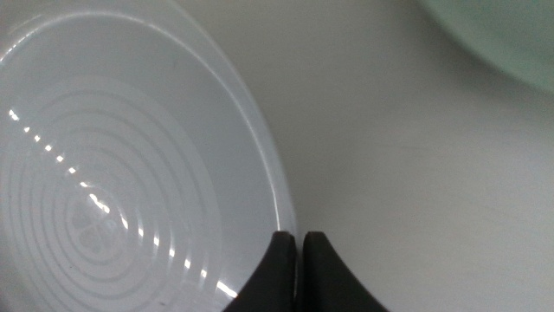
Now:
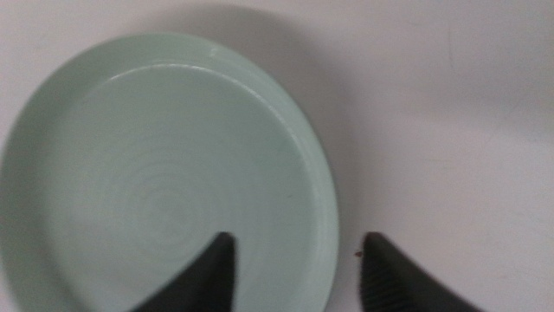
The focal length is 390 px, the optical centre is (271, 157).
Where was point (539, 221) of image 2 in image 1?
[498, 214]
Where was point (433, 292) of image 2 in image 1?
on the gripper
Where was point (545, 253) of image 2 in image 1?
[501, 246]
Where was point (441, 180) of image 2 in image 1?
[402, 168]
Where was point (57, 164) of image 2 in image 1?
out of view
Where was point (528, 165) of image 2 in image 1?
[492, 157]
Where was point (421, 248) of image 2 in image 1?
[378, 237]
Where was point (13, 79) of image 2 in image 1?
out of view
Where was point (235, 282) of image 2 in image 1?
on the gripper
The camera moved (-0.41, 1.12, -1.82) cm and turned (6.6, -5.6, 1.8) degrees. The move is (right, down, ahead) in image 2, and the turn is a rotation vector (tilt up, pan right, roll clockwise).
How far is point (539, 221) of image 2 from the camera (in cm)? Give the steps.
Match in image 1: (498, 214)
Lens distortion: small
Without the rotation = (498, 214) rotated by (-6.6, 5.6, -1.8) degrees = (561, 258)
Disparity in y = 258 - 221 = 37 px
Pixels from centre = 258 - 157 = 101 px
Depth = (focal length · move down - pixels from centre · move ahead) / disparity = (390 · 1.12 - 101 · (-1.82)) / 37 = (436.8 - (-183.82)) / 37 = 620.62 / 37 = 16.8 cm
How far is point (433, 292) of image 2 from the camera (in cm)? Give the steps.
Match in image 1: it moves with the camera, so can't triangulate
Depth ≈ 8.3 cm
